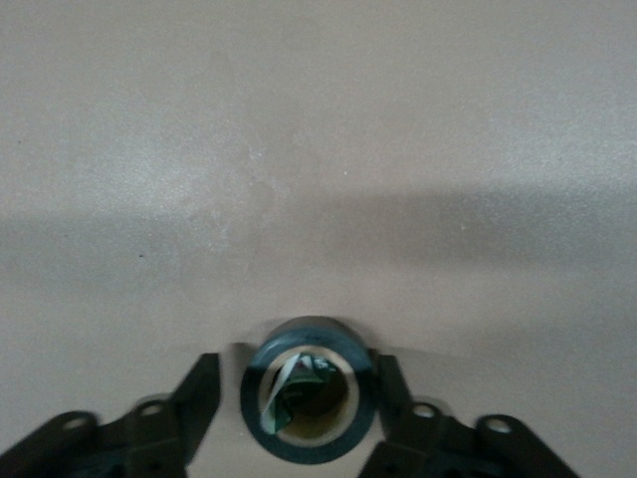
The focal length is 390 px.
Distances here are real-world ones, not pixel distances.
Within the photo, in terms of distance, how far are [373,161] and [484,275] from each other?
0.063 metres

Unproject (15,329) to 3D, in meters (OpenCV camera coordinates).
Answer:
(-0.138, 0.039, 0.173)

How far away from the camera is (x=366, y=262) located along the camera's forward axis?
156mm

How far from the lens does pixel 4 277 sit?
0.561 feet

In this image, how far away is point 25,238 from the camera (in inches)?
6.63

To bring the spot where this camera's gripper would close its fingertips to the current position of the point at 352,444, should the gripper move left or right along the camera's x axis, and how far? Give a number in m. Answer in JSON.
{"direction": "right", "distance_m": 0.022}

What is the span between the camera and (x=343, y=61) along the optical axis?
150 millimetres

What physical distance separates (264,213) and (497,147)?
0.095 metres

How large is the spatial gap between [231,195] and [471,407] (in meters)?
0.132

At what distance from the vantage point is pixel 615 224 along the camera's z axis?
14.7 cm

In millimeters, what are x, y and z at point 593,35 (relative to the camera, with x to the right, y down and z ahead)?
(101, -77, 142)

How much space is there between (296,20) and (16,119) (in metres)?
0.126

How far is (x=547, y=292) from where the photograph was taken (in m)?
0.151

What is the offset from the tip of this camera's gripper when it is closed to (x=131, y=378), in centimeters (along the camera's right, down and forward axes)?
(-7.4, -0.2, 0.6)

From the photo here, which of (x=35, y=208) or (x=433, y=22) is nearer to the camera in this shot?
(x=433, y=22)

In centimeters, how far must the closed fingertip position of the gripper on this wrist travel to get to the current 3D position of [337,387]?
1.9

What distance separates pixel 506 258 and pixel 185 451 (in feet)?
0.437

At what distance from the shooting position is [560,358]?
15.3 centimetres

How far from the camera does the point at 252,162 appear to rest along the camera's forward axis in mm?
157

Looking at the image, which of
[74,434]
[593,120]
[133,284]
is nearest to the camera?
[74,434]

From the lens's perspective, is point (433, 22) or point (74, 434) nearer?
point (74, 434)

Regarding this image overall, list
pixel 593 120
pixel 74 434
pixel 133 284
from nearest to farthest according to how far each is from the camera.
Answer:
pixel 74 434
pixel 593 120
pixel 133 284

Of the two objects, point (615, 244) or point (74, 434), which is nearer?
point (74, 434)

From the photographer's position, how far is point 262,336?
0.163 metres

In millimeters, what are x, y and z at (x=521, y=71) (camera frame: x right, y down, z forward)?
(76, -65, 145)

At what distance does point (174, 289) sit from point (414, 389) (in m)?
0.110

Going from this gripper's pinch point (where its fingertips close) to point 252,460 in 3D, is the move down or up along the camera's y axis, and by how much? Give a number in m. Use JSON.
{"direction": "down", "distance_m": 0.034}
